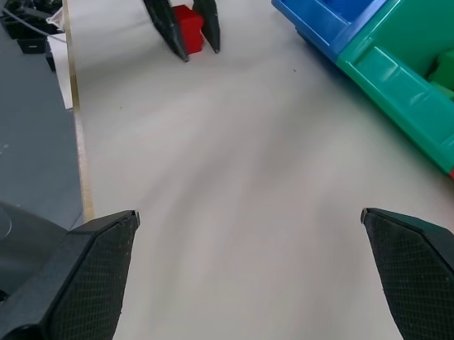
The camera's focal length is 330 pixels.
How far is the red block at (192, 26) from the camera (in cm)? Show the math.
Actual size ≈ 2.1 cm
Endpoints: (181, 31), (203, 23)
Size in pixels = √((203 - 181)² + (31 - 23)²) = 23 px
Depth = focal length · actual size / size in pixels = 330 · 2.1 / 23 = 30.1 cm
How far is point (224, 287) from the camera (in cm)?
16.4
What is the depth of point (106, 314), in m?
0.076
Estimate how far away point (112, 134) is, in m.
0.236
